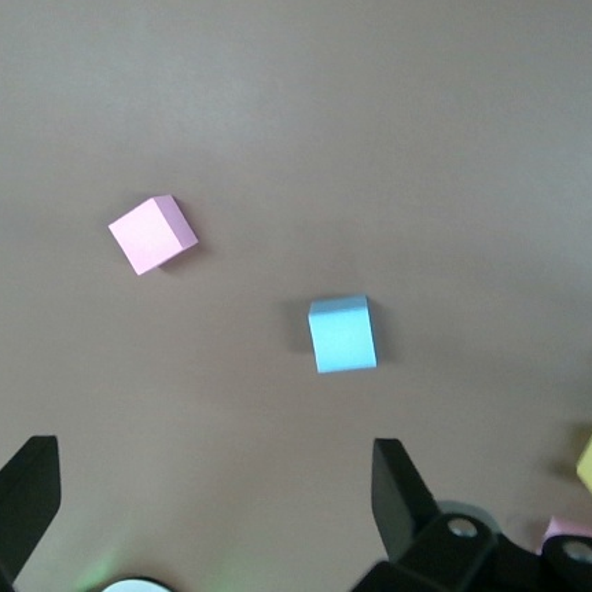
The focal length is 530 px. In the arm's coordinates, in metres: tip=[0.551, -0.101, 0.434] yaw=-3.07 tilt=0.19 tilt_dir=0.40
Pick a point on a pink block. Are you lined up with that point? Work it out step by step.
Pink block: pixel (154, 231)
Spot straight below the gripper: (310, 265)
Error right in the image ≈ -0.159 m
Error up in the image ≈ 0.043 m
Image right, in the arm's axes = (cos(yaw), sin(yaw)) = (cos(-3.07), sin(-3.07)) = (-0.997, -0.072)
Image up, in the arm's axes = (-sin(yaw), cos(yaw)) = (0.072, -0.997)
Move = error right × image right + error up × image up = -0.159 × (-0.997, -0.072) + 0.043 × (0.072, -0.997) = (0.162, -0.031) m
Target = tip + move = (0.551, -0.101) + (0.162, -0.031) = (0.713, -0.132) m
Length of the move = √(0.162² + (-0.031)²) = 0.165 m
Lined up (within 0.02 m)? 0.165 ≥ 0.02, so no
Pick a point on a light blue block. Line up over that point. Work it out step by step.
Light blue block: pixel (341, 327)
Spot straight below the gripper: (310, 265)
Error right in the image ≈ 0.035 m
Error up in the image ≈ -0.054 m
Image right, in the arm's axes = (cos(yaw), sin(yaw)) = (cos(-3.07), sin(-3.07)) = (-0.997, -0.072)
Image up, in the arm's axes = (-sin(yaw), cos(yaw)) = (0.072, -0.997)
Move = error right × image right + error up × image up = 0.035 × (-0.997, -0.072) + (-0.054) × (0.072, -0.997) = (-0.039, 0.051) m
Target = tip + move = (0.551, -0.101) + (-0.039, 0.051) = (0.512, -0.050) m
Length of the move = √((-0.039)² + 0.051²) = 0.064 m
Already lined up (within 0.02 m)? 0.064 ≥ 0.02, so no
